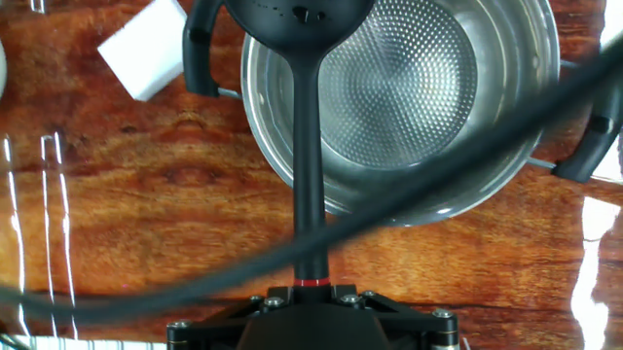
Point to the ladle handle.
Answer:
(307, 146)

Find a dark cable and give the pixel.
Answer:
[467,159]

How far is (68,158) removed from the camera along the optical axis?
21.28 inches

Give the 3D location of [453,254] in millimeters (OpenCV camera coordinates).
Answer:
(161, 85, 515)

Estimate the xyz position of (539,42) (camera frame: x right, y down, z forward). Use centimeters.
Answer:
(20.4, -12.7, 40.2)

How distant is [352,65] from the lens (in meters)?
0.488

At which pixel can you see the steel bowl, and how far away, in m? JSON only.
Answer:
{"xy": [427, 97], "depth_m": 0.485}

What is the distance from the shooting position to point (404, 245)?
51.8 cm

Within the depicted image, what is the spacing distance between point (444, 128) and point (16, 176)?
0.522 meters

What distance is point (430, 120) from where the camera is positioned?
1.601 ft

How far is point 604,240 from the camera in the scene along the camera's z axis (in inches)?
19.59

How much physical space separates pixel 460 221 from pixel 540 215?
0.088 m

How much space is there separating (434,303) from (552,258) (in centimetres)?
14.3

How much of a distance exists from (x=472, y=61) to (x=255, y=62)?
9.17 inches

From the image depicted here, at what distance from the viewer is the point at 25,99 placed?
53.5 cm

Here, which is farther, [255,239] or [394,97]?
[255,239]

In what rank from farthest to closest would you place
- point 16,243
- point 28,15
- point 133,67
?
point 16,243, point 28,15, point 133,67

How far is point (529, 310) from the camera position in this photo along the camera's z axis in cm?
51.5

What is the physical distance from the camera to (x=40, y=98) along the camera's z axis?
0.534m

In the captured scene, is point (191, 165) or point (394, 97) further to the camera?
point (191, 165)
